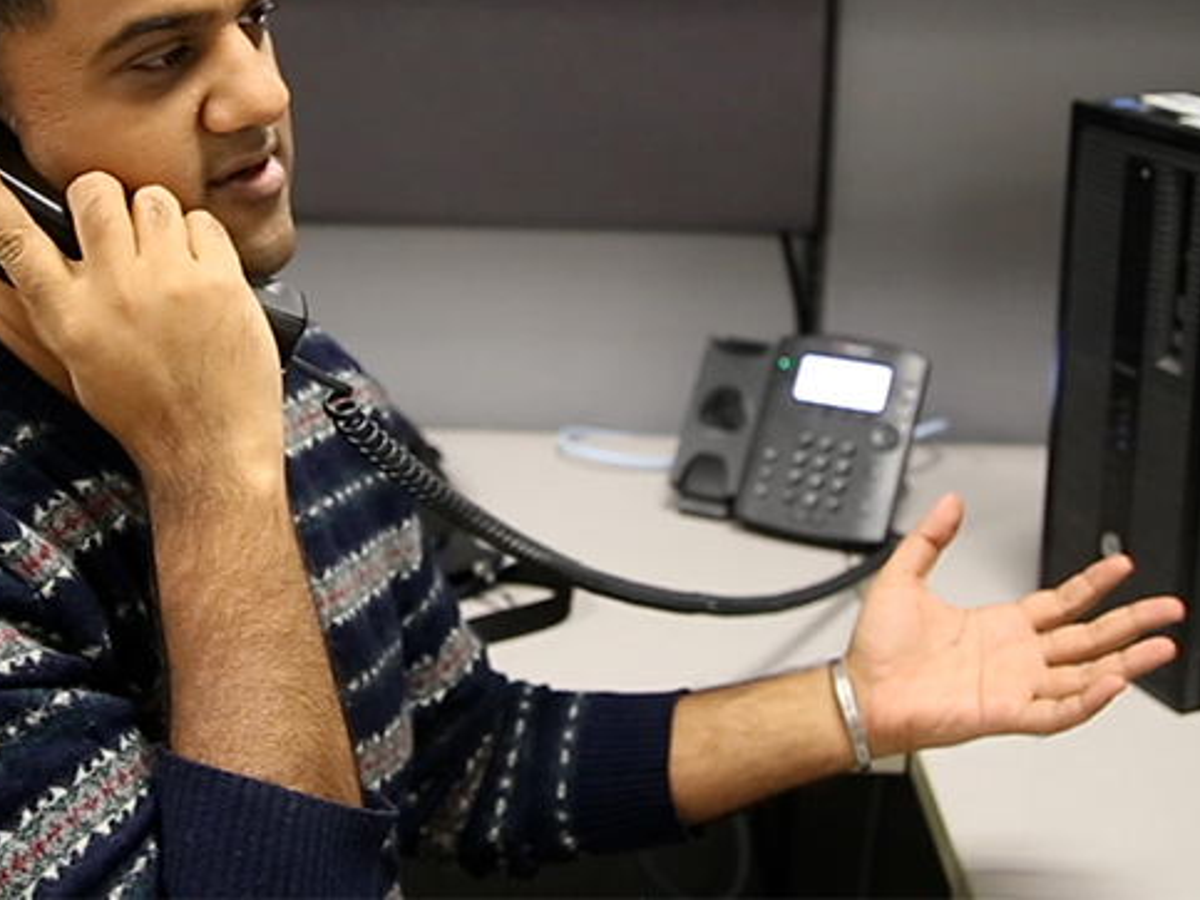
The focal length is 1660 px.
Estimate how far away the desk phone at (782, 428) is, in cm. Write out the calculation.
Edges: (689, 404), (909, 458)
Real size across the line of sight ≈ 18.5 cm
Apparent size = √((909 - 689)² + (458 - 404)²) = 227 px
Depth = focal length · real size / apparent size = 1660 · 18.5 / 227 = 135.3 cm
